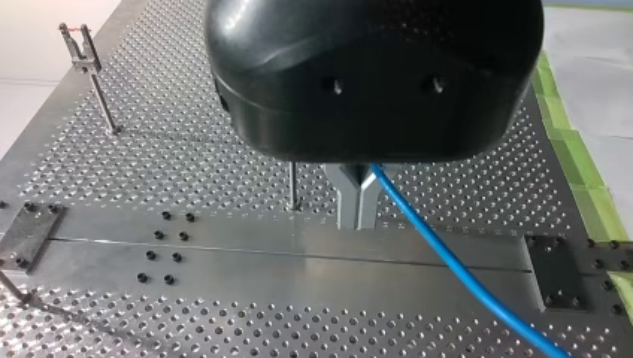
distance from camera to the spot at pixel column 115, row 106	72 cm.
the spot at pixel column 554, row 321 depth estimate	49 cm.
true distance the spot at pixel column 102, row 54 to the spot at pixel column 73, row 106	15 cm.
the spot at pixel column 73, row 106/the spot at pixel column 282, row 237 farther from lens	The spot at pixel column 73, row 106.
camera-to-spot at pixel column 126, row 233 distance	56 cm.
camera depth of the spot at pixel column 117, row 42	84 cm.
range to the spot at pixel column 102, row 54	81 cm.
